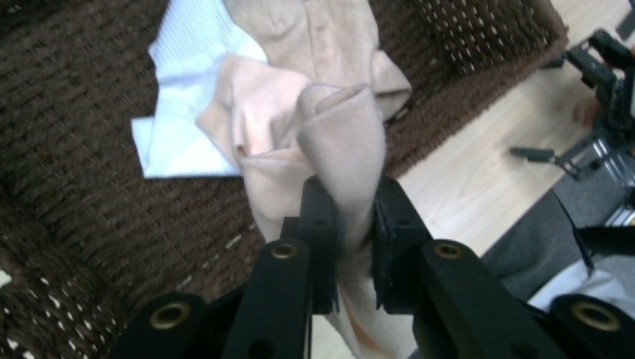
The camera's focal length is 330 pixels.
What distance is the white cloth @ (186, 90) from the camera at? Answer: 266 millimetres
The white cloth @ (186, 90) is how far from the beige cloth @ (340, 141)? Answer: 213 millimetres
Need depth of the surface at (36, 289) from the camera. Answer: 194 millimetres
